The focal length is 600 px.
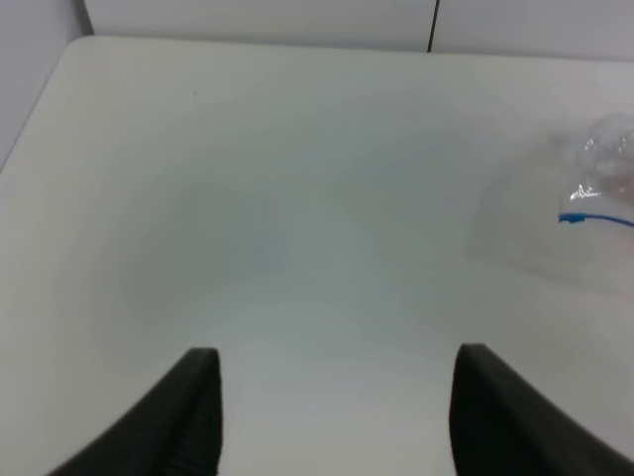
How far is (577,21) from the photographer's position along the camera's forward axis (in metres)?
0.560

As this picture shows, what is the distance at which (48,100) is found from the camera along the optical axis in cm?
51.3

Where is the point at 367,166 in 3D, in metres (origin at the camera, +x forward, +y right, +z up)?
(0.455, 0.039, 0.052)

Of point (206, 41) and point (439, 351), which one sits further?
point (206, 41)

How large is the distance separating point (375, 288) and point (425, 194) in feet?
0.305

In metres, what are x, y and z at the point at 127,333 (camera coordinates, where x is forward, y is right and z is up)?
(0.358, -0.111, -0.059)

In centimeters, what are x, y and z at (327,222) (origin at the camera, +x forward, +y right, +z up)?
(41.7, 0.8, 0.8)

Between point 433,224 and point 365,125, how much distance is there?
0.117m

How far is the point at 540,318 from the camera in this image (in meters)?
0.365

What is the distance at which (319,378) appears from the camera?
33.8cm

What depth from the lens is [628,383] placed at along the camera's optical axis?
0.337 meters

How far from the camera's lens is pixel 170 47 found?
1.862ft

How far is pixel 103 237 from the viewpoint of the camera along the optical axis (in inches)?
16.10

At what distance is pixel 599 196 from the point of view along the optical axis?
43.4cm

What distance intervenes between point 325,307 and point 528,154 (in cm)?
21.1

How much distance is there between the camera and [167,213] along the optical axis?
0.424m

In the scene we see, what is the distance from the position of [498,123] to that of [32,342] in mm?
372

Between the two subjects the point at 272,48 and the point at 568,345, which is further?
the point at 272,48

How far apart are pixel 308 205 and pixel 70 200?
0.556 ft

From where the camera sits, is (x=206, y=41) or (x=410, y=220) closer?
(x=410, y=220)

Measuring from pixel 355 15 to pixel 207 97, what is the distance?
16.7 cm
